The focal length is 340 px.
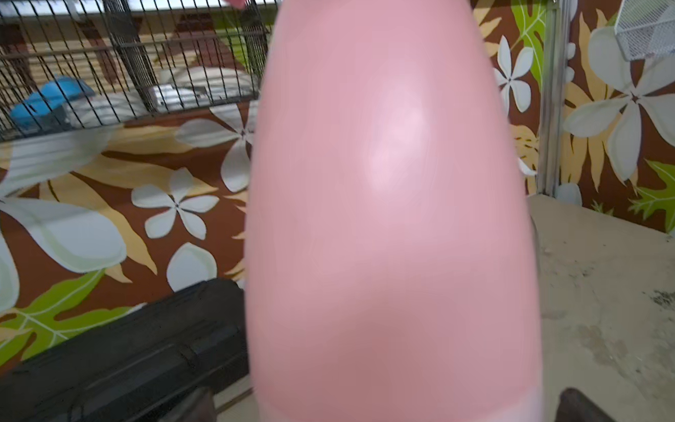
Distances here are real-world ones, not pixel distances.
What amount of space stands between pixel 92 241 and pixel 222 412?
0.890ft

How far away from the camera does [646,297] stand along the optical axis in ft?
1.225

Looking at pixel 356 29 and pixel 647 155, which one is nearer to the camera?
pixel 356 29

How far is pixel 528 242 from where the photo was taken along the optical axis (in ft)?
0.245

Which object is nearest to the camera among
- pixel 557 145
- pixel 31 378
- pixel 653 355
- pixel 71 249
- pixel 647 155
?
pixel 653 355

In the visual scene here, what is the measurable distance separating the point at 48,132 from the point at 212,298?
21.8 centimetres

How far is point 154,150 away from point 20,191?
139 mm

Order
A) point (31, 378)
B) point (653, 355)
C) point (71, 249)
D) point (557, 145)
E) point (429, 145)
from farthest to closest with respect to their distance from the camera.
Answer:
point (557, 145) → point (71, 249) → point (31, 378) → point (653, 355) → point (429, 145)

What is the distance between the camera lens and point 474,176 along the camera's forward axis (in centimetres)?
6.8

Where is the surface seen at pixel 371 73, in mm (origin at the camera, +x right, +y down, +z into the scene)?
(7, -26, 68)

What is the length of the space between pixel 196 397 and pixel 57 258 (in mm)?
489

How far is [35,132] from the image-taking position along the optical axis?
0.336 m

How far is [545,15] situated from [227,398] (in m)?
0.790

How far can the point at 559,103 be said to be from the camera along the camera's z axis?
0.662 metres

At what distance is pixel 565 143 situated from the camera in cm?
68.2

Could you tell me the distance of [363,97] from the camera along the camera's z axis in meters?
0.068

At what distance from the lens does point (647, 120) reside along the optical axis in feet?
1.706

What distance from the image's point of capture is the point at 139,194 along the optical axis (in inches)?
19.18

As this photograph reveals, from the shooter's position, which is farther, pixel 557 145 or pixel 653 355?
pixel 557 145

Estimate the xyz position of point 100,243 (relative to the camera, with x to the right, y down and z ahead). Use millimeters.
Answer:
(-296, 39, 488)

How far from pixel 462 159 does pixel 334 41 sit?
3.5 cm

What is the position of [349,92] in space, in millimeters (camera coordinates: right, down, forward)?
(3, -22, 69)

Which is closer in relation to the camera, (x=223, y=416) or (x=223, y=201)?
(x=223, y=416)
